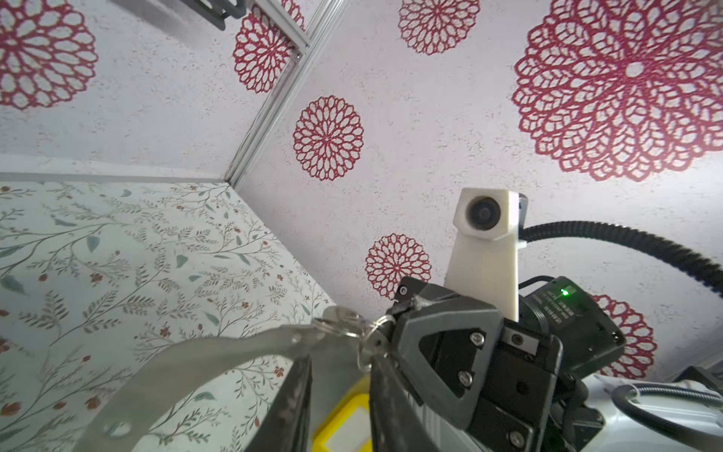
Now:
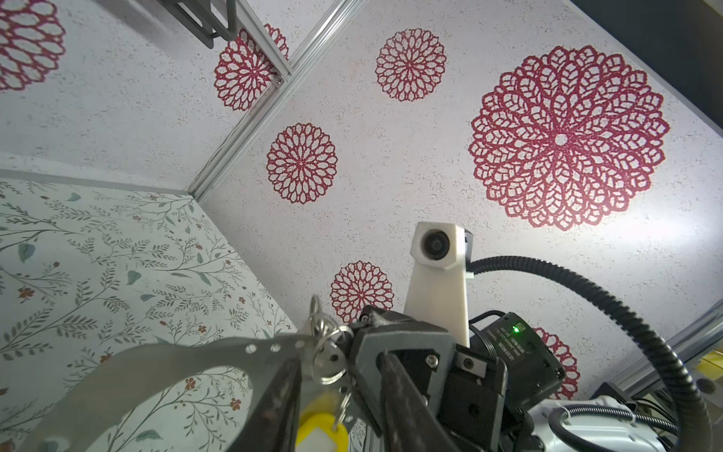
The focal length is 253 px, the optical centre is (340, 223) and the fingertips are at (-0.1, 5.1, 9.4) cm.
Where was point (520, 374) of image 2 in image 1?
[570, 339]
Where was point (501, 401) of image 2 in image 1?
[554, 380]
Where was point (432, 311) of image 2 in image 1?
[477, 284]
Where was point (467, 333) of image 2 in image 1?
[516, 307]
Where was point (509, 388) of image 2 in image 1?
[562, 363]
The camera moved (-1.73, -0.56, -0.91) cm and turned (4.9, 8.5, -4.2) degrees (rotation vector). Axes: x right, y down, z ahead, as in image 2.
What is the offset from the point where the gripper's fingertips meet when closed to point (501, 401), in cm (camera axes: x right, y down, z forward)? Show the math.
Match in image 1: (554, 380)
Lens distortion: small
Corrected for the turn = (554, 380) rotated by (-4.9, -8.5, 4.2) degrees = (495, 407)
Disparity in x = 495 - 501 = -6 px, too small to triangulate
Estimated depth ~ 15.0 cm
Right of the camera ~ 9.7 cm
Down from the camera ~ 9.9 cm
Offset = (right, down, depth) - fingertips = (9.7, 9.9, 15.0) - (-0.1, 5.1, 9.4) = (9.8, 4.8, 5.6) cm
Between the fingers? no
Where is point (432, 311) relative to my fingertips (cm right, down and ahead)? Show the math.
Match in image 1: (477, 284)
Lens distortion: small
Corrected for the turn = (477, 284) rotated by (-4.9, -8.5, 4.2) degrees = (429, 311)
Disparity in x = 429 - 432 = -3 px, too small to triangulate
Estimated depth ~ 19.4 cm
Right of the camera ~ 7.1 cm
Down from the camera ~ 6.3 cm
Offset = (right, down, depth) - fingertips = (7.1, 6.3, 19.4) - (-0.1, 5.1, 9.4) = (7.2, 1.2, 10.0) cm
Between the fingers? no
